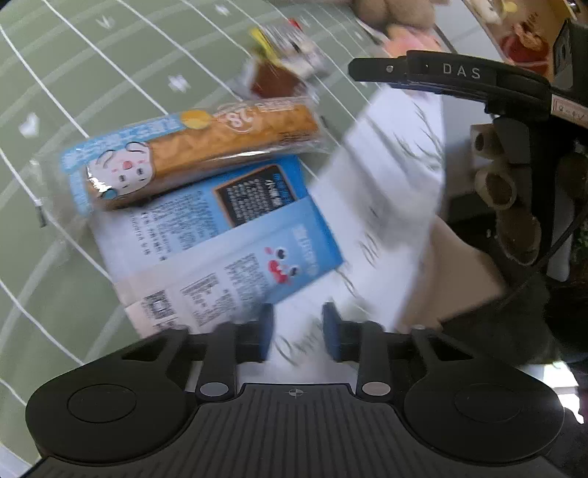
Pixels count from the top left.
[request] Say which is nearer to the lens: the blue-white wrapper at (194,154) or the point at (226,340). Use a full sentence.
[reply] In the comparison between the blue-white wrapper at (194,154) and the point at (226,340), the closer to the camera is the point at (226,340).
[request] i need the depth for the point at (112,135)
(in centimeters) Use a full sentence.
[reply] Looking through the camera, the point at (112,135) is about 10.3 cm away.
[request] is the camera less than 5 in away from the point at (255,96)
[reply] No
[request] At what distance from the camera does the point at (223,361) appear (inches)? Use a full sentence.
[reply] The range from the camera to the point at (223,361) is 2.9 in.
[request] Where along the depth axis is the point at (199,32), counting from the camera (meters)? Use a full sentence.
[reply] The point at (199,32) lies at roughly 0.174 m from the camera.
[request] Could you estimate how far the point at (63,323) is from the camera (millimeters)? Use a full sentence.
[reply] The distance from the camera to the point at (63,323) is 102 mm.
